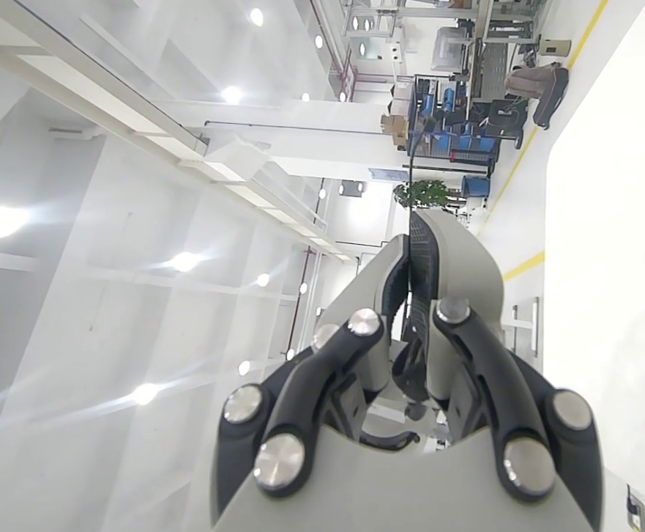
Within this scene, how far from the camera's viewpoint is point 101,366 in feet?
15.618

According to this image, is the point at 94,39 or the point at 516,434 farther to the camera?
the point at 94,39

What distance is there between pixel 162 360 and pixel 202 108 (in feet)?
11.740

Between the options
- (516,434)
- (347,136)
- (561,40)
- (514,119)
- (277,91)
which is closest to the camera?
(516,434)

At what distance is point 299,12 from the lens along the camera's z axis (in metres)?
6.327

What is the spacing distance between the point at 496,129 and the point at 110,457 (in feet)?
20.593

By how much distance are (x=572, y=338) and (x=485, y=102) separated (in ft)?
14.111

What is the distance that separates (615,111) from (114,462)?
234.17 inches

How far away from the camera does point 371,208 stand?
24.811 feet

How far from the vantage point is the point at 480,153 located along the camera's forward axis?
5013 mm

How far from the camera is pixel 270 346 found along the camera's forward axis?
7514mm

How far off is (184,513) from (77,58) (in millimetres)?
6004

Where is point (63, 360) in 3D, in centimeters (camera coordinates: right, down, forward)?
(-255.5, 91.7, 436.6)

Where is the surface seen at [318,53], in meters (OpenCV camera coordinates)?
(-0.069, -4.652, 6.880)

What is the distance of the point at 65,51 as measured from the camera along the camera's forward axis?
10.543 ft

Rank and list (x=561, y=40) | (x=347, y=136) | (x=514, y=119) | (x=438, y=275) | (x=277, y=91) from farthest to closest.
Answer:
(x=277, y=91)
(x=347, y=136)
(x=514, y=119)
(x=561, y=40)
(x=438, y=275)

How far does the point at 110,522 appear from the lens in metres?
4.965

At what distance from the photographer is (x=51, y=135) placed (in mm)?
4448

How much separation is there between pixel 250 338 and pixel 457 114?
18.117ft

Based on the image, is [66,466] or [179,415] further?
[179,415]

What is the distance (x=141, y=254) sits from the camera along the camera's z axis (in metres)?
5.035

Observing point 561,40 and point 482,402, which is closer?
point 482,402

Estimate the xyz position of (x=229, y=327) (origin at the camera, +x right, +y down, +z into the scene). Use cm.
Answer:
(-149.7, 103.0, 652.2)
